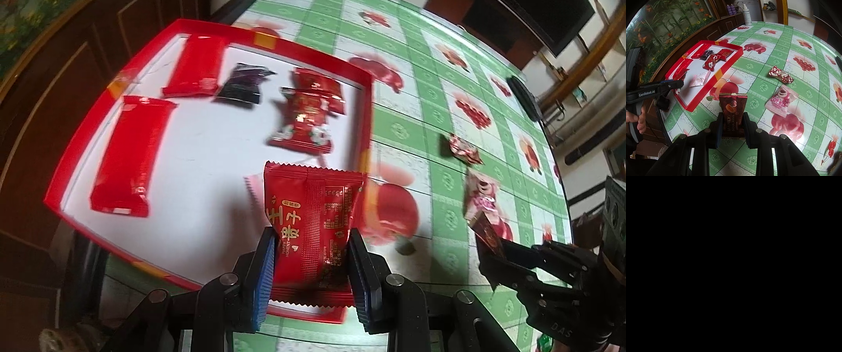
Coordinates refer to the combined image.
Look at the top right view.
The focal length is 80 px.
Operator: If you measured from the camera, how much farther would the green fruit-print tablecloth at (781, 44) be than the pink bear packet at (781, 101)?
Robot: 11.0 cm.
Operator: I'm wondering how far the dark red chocolate bar at (733, 109) is from the green fruit-print tablecloth at (781, 44).
Robot: 32.9 cm.
Operator: I need to know if the dark red chocolate bar at (733, 109) is closer than 25 cm to the camera. Write 1 for yes and 0 for no.
Robot: 1
Operator: Depth estimate for the red-and-white candy at (779, 74), please.
Robot: 17.3 cm.
Operator: What's the distance from my viewpoint to the tray at (728, 46)?
Robot: 28.2 cm.
Operator: What's the depth of the surface at (668, 122) in this frame?
Robot: 21.9 cm.
Operator: By what amount is the surface at (791, 50) deeper than the surface at (746, 154)?
Robot: 9.5 cm.
Operator: I need to know: is the surface at (721, 43) nearer the camera than the surface at (736, 30) is? Write 1 for yes and 0 for no.
Robot: 1
